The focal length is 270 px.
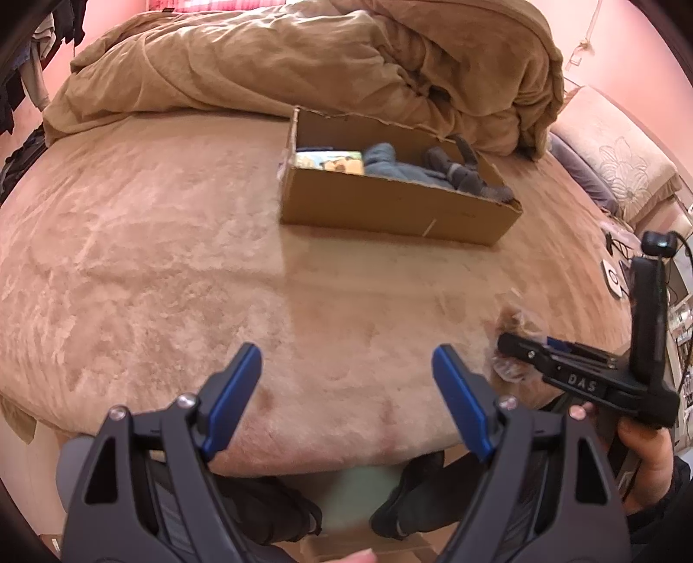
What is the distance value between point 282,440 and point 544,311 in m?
0.314

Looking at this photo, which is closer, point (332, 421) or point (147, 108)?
point (332, 421)

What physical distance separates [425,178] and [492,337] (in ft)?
0.564

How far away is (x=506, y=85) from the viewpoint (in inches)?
11.69

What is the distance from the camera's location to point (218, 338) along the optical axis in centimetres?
17.0

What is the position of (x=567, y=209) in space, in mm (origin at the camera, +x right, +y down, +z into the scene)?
(569, -180, 485)

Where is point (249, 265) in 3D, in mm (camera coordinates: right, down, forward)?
(-76, -12, 202)

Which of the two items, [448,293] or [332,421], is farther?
[448,293]

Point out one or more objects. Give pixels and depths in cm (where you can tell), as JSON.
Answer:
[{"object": "bag", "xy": [517, 322], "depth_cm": 19.8}, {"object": "tan blanket", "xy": [152, 238], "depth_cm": 19.3}, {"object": "pillow", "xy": [615, 160]}, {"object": "cardboard box", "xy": [390, 202], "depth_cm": 22.0}, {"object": "rumpled tan duvet", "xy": [303, 64], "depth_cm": 30.3}]

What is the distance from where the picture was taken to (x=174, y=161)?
0.264m

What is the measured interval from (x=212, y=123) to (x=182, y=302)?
1.067ft

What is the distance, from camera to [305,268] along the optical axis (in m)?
0.215

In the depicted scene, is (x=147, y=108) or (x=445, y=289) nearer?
(x=445, y=289)

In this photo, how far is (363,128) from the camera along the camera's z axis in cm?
27.1

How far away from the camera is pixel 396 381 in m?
0.190

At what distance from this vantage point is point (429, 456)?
1.776 ft

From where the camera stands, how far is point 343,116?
0.843ft

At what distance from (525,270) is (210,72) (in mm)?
564
